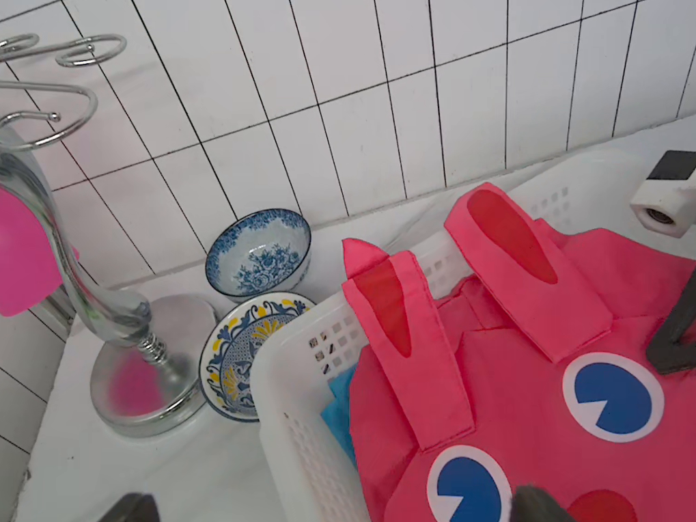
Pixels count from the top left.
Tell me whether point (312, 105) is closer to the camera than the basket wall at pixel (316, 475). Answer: no
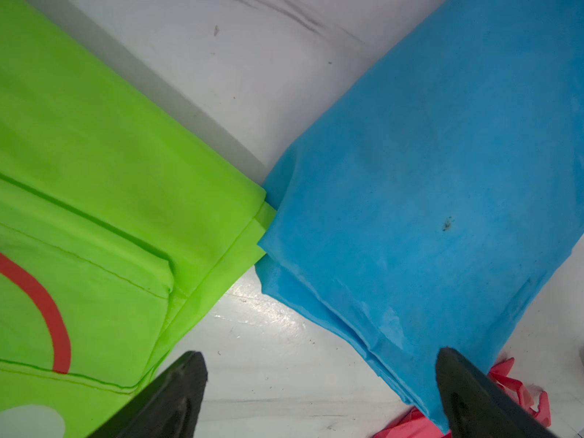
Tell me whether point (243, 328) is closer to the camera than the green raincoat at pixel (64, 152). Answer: no
